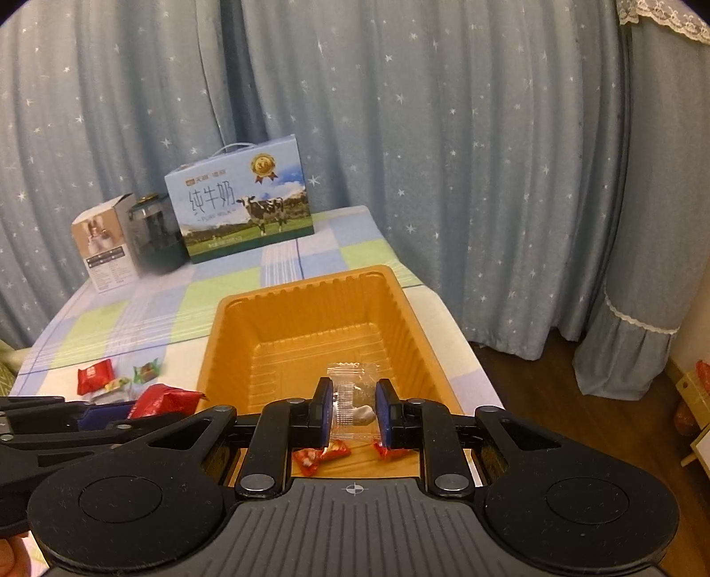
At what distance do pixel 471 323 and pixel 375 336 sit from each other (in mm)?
979

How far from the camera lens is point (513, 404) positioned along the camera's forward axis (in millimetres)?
1123

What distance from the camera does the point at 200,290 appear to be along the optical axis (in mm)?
558

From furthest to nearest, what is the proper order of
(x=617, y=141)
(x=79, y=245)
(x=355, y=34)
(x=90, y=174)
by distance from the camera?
(x=617, y=141), (x=90, y=174), (x=355, y=34), (x=79, y=245)

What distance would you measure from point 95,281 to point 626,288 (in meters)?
1.565

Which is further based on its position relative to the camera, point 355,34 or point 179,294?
point 355,34

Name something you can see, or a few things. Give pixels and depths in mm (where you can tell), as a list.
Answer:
- orange tray (311, 320): 413 mm
- clear-wrapped candy (353, 400)
- wooden floor (555, 400): 1097 mm

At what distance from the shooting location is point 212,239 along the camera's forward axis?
25.12 inches

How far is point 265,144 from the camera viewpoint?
1.934ft

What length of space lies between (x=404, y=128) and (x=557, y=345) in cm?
115.3

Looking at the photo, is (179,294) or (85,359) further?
(179,294)

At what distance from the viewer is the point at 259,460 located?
0.064 meters

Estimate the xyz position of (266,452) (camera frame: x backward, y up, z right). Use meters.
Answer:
(-0.067, -0.032, -0.020)

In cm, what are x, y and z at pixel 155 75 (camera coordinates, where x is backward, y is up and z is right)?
(-60.7, 62.1, -53.3)

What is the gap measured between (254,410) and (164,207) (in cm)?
50.5

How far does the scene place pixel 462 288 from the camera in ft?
3.863

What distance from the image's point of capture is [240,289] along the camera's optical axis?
0.539 m

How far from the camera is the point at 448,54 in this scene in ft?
2.237
